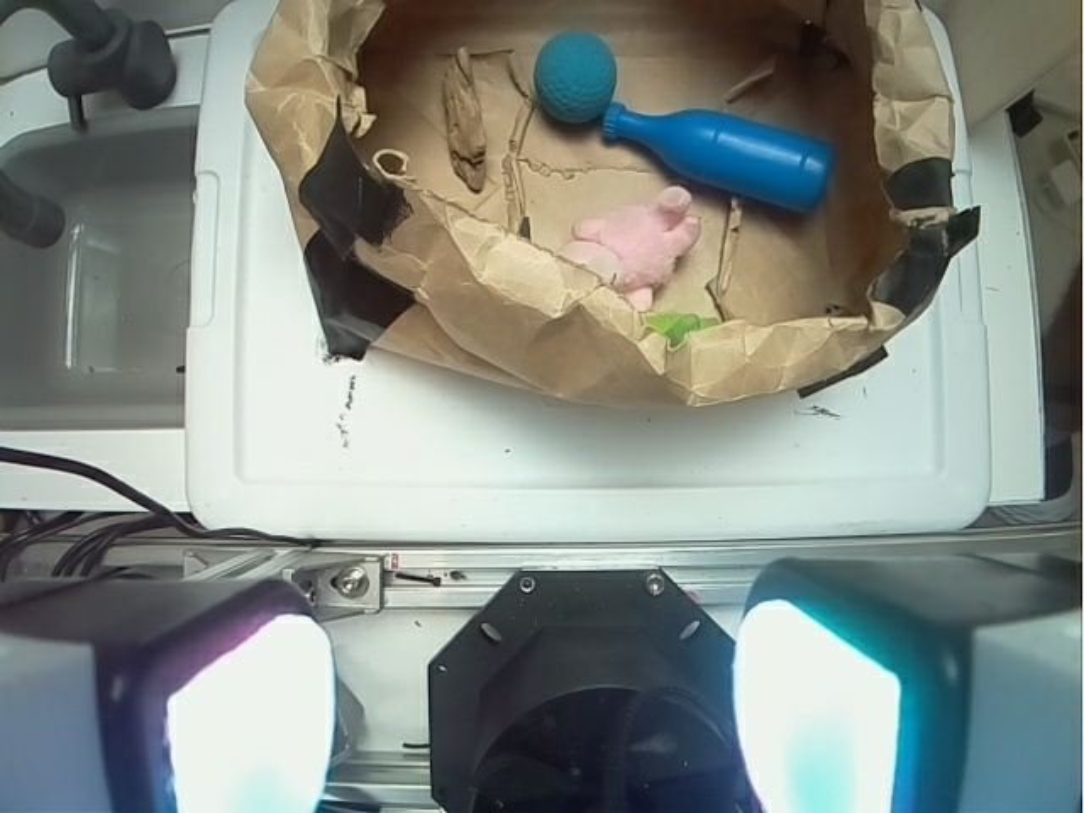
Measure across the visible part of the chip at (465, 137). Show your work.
Physical size ≈ 6.0 cm
Opposite edges: (455, 59), (473, 188)
Size in pixels = √((473 - 455)² + (188 - 59)²) = 130 px
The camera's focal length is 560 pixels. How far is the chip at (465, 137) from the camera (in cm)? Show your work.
Depth = focal length · physical size / size in pixels = 560 · 6.0 / 130 = 25.8 cm
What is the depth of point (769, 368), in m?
0.179
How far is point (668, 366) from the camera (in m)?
0.175
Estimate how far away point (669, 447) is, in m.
0.265
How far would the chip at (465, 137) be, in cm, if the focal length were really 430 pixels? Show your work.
Depth = focal length · physical size / size in pixels = 430 · 6.0 / 130 = 19.8 cm
